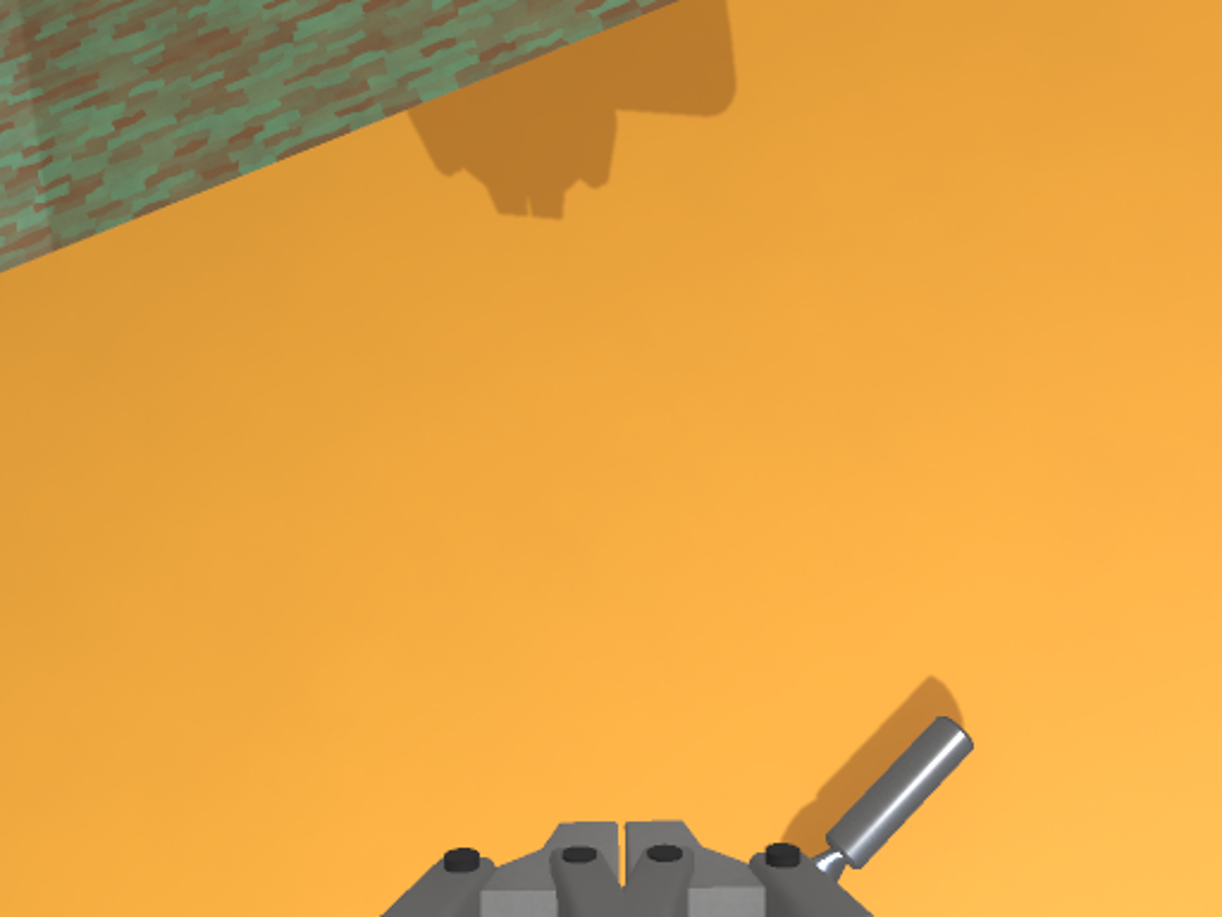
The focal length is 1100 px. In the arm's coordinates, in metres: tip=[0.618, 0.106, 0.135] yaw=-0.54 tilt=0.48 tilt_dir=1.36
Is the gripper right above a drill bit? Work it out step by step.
Drill bit: pixel (893, 796)
Spot straight below the gripper: (718, 912)
Gap right in the image ≈ 0.051 m
Gap up in the image ≈ 0.028 m
Image right, in the arm's axes = (cos(yaw), sin(yaw)) = (cos(-0.54), sin(-0.54)) = (0.858, -0.514)
Image up, in the arm's axes = (-sin(yaw), cos(yaw)) = (0.514, 0.858)
Move = gap right × image right + gap up × image up = 0.051 × (0.858, -0.514) + 0.028 × (0.514, 0.858) = (0.058, -0.002) m
New position = tip + move = (0.618, 0.106) + (0.058, -0.002) = (0.676, 0.104) m
Distance to move = √(0.058² + (-0.002)²) = 0.058 m
Lined up (within 0.02 m)? 0.058 ≥ 0.02, so no
